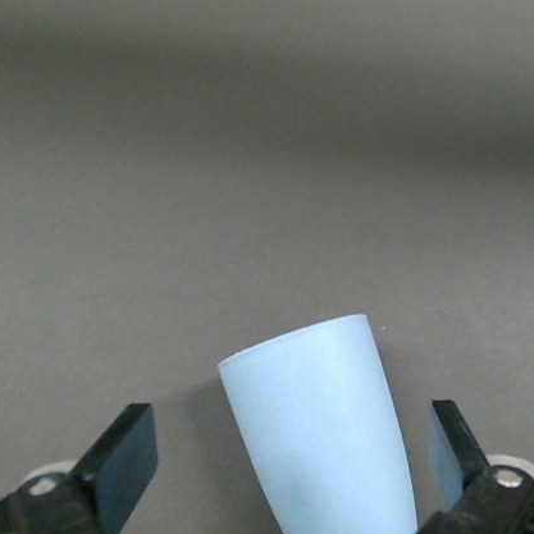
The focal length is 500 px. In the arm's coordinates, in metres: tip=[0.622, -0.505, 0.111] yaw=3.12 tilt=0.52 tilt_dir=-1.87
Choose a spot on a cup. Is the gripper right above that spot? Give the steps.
Cup: at (322, 436)
Spot straight below the gripper: (284, 441)
Gap right in the picture ≈ 0.015 m
Gap up in the picture ≈ 0.001 m
Picture right, in the arm's axes = (cos(yaw), sin(yaw)) = (cos(3.12), sin(3.12)) = (-1.000, 0.022)
Picture up, in the arm's axes = (-sin(yaw), cos(yaw)) = (-0.022, -1.000)
Move = gap right × picture right + gap up × picture up = 0.015 × (-1.000, 0.022) + 0.001 × (-0.022, -1.000) = (-0.015, -0.001) m
Goal = tip + move = (0.622, -0.505) + (-0.015, -0.001) = (0.607, -0.506) m
Length of the move = √((-0.015)² + (-0.001)²) = 0.015 m
Lined up (within 0.02 m)? 0.015 < 0.02, so yes
